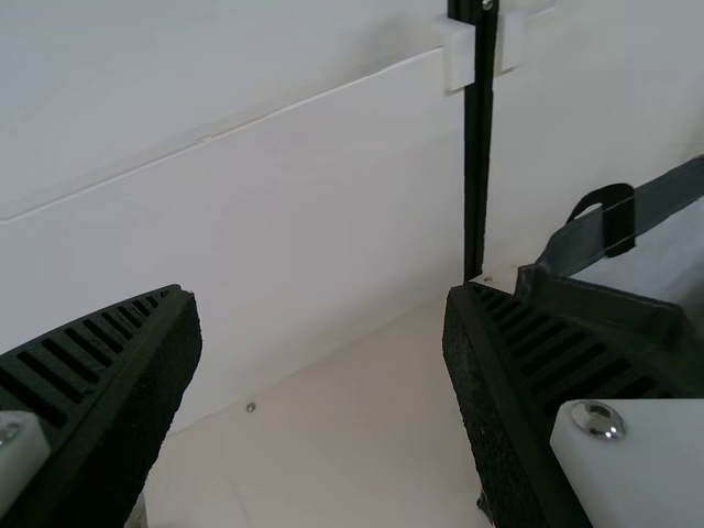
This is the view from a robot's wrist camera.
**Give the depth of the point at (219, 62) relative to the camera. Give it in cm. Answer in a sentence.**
Looking through the camera, the point at (219, 62) is about 40.7 cm away.

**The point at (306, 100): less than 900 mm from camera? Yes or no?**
Yes.

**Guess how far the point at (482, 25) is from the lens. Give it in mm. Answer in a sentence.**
In camera coordinates, the point at (482, 25) has a depth of 450 mm.

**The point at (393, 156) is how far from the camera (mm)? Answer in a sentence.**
Along the camera's viewing axis, the point at (393, 156) is 510 mm out.

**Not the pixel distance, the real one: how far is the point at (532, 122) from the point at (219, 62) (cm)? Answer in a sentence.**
The distance from the point at (532, 122) to the point at (219, 62) is 41.0 cm.

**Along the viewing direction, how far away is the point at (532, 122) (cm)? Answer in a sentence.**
Looking through the camera, the point at (532, 122) is about 57.9 cm away.

